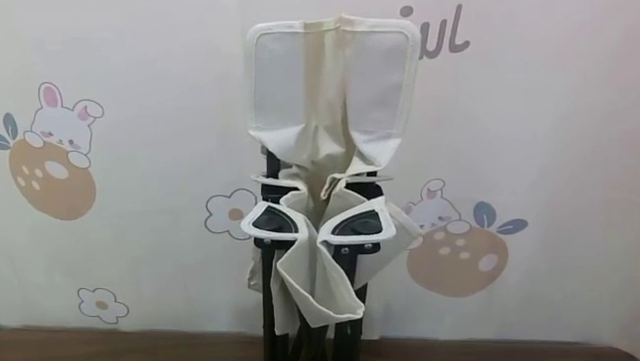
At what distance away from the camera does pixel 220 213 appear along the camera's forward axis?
62.0 cm

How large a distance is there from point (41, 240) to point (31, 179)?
115mm

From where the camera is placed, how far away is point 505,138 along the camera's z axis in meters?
0.628

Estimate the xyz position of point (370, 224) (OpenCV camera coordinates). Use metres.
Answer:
(0.043, 0.043, 0.415)

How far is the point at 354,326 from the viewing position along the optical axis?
508 millimetres

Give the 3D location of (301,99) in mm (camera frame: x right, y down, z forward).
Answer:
(-18, -79, 435)

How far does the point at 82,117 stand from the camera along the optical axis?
1.730ft

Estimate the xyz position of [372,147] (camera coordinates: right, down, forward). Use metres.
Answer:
(0.045, -0.032, 0.438)

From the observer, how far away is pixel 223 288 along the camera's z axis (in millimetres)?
683

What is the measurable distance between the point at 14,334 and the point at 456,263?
2.348ft

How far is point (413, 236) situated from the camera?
466 millimetres

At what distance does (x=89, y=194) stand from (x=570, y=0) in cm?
61.0

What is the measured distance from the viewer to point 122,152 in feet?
1.825

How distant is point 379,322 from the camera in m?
0.723

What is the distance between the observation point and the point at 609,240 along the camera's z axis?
66.8 cm
